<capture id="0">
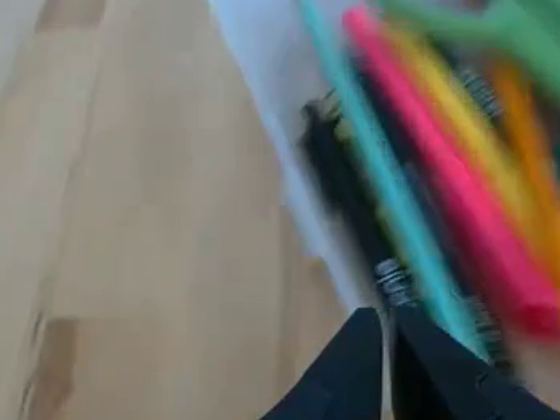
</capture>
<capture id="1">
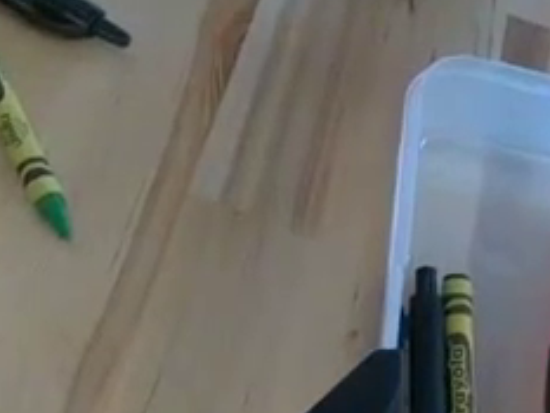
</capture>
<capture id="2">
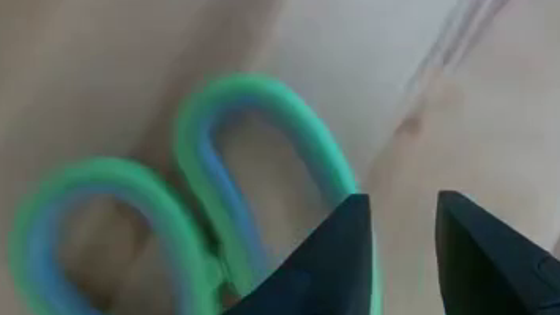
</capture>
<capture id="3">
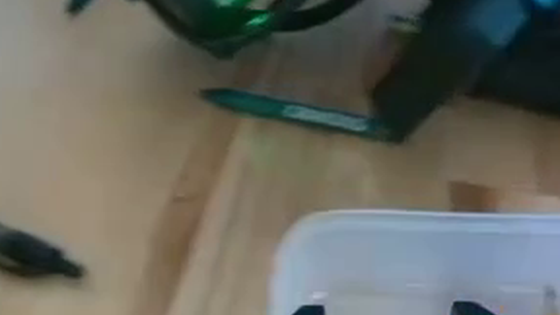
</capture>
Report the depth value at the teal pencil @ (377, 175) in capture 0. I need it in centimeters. 16.3
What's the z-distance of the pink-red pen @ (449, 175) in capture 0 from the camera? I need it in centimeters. 15.4
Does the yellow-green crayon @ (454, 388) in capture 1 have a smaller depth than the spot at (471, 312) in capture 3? No.
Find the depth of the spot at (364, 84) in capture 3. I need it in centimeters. 27.7
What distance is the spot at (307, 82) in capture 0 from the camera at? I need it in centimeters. 20.1
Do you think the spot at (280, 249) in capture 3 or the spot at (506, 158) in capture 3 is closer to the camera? spot at (280, 249) in capture 3
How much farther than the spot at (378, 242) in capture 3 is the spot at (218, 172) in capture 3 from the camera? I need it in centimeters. 4.7
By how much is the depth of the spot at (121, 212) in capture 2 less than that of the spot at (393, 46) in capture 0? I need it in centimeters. 6.1
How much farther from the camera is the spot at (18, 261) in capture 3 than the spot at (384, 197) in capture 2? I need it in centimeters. 10.0
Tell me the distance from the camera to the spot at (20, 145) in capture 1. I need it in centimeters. 22.1
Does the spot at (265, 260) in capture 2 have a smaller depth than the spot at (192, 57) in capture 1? Yes.
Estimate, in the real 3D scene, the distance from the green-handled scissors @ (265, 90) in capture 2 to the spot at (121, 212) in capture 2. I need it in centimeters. 4.2
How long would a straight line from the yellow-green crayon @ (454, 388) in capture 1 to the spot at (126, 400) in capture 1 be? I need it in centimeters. 8.6
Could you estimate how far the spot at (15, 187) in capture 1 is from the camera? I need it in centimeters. 22.2
